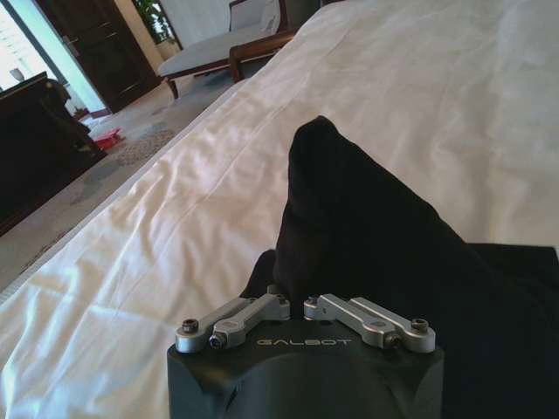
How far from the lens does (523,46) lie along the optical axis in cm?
55.2

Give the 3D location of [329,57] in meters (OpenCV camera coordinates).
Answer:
(0.138, -0.398, 0.869)

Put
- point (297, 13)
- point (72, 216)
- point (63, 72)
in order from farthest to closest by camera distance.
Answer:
point (63, 72) > point (297, 13) > point (72, 216)

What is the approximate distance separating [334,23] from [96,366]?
46.13 inches

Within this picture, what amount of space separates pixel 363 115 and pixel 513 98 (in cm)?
21.2

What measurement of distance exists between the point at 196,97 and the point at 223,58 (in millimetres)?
603

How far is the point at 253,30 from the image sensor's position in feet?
10.616

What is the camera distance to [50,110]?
288.7 centimetres

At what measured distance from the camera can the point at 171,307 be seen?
1.297 feet

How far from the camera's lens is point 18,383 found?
1.298 feet

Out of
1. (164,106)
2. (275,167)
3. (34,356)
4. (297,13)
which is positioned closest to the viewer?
(34,356)

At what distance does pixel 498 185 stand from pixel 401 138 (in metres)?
0.160

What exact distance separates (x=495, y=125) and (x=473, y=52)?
0.808ft

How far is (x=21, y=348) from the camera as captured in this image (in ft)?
1.449

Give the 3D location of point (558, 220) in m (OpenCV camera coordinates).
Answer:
(0.260, 0.007, 0.311)

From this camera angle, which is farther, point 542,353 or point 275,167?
point 275,167

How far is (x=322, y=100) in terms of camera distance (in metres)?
0.683

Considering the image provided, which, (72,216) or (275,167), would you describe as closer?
(275,167)

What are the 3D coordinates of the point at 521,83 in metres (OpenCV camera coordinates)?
(0.353, -0.186, 0.486)

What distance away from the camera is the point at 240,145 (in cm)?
65.4

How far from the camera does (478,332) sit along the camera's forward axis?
0.232 meters

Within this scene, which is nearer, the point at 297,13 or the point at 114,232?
the point at 114,232

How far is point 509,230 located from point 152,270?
1.373 ft
